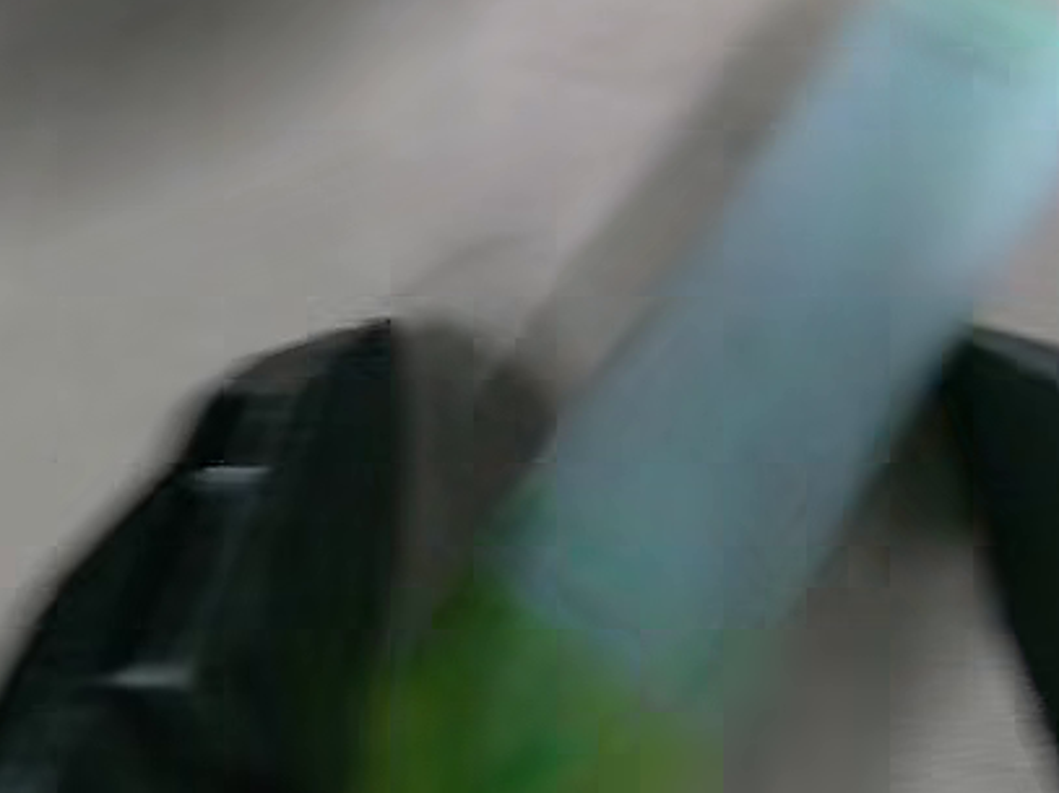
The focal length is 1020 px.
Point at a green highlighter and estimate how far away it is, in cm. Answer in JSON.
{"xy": [547, 724], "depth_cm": 7.5}
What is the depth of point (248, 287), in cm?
11.1
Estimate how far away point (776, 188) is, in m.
0.099
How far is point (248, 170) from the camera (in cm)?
11.9
